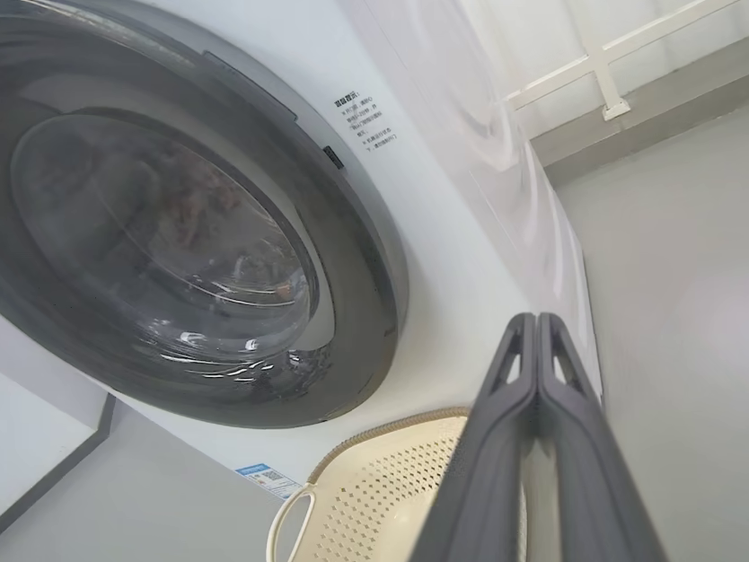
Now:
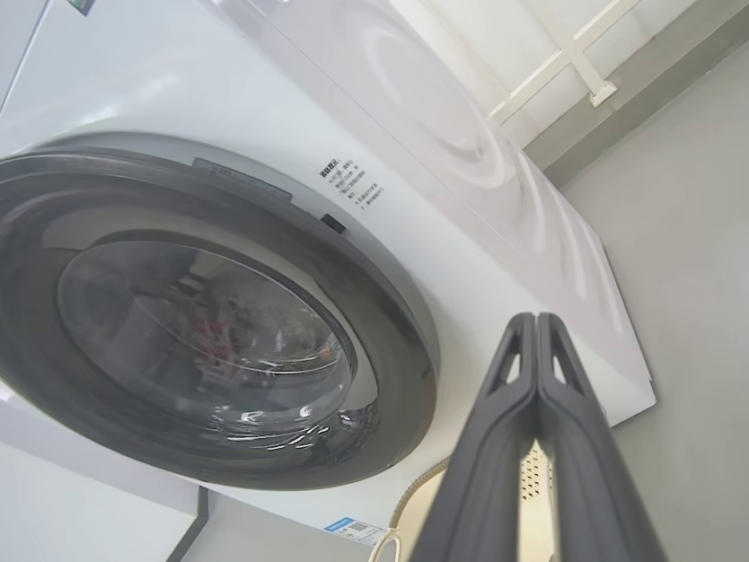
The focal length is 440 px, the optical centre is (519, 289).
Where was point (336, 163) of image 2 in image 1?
[354, 97]
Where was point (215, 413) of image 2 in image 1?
[152, 325]
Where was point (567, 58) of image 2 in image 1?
[591, 66]
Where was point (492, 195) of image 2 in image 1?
[496, 174]
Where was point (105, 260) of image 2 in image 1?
[77, 133]
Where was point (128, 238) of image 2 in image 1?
[110, 115]
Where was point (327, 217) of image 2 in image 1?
[328, 149]
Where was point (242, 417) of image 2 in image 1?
[182, 336]
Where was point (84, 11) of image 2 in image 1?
out of view
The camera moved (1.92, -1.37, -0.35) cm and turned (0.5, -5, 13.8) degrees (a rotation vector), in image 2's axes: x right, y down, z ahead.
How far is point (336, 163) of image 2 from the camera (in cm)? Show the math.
Match in image 1: (354, 97)
Lens distortion: small
With the camera's turn undone = (354, 97) rotated by (-0.5, 5, -13.8) degrees = (358, 146)
Disparity in x = 358 - 336 = 22 px
Pixels from centre = 358 - 519 = -161 px
Depth = (focal length * move right - pixels from centre * move ahead) / disparity = (440 * 1.92 - (-161) * (-0.35)) / 22 = (844.8 - 56.35) / 22 = 788.45 / 22 = 35.8 cm
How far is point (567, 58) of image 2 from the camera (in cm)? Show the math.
Match in image 1: (591, 66)
Lens distortion: small
With the camera's turn undone = (591, 66) rotated by (-0.5, 5, -13.8) degrees = (574, 53)
Disparity in x = 574 - 567 = 7 px, too small to triangulate
Estimated depth: about 118.1 cm
